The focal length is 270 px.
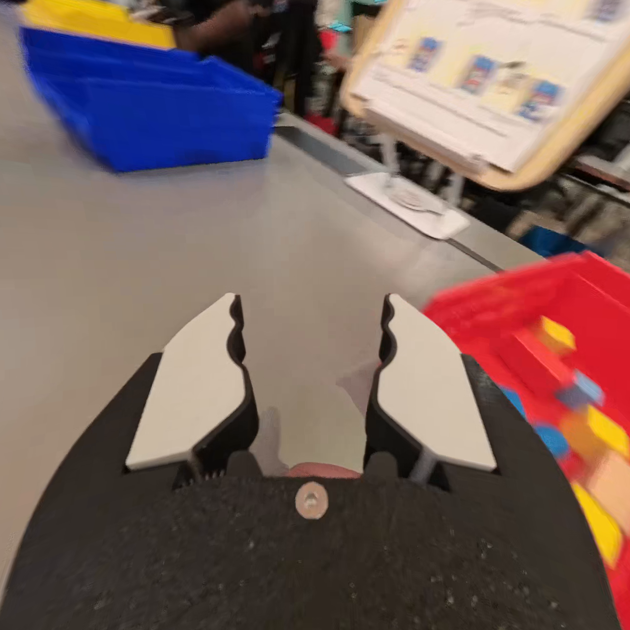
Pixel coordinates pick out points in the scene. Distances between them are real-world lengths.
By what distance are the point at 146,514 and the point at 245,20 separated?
1.43 metres

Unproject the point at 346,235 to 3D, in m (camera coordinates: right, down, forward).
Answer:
(0.047, -0.120, 0.405)

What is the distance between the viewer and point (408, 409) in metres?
0.07

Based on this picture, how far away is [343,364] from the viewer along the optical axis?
24.9 cm

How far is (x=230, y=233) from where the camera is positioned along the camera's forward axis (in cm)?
33.7

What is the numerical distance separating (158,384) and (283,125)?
792 mm

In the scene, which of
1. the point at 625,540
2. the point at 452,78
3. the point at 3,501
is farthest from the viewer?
the point at 452,78

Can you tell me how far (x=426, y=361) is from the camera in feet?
0.28

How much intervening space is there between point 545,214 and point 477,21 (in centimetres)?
376.4

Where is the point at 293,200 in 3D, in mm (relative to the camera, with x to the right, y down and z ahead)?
(-36, -185, 434)

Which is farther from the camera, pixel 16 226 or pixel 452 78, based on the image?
pixel 452 78

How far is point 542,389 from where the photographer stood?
0.27m

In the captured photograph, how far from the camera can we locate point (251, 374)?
0.22 m

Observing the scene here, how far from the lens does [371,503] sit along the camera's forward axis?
4.9 centimetres

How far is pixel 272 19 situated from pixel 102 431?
66.92 inches

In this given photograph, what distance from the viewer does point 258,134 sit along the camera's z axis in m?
0.47

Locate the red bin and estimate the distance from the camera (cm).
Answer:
(535, 306), 32.5 cm

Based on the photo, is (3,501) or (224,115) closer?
(3,501)
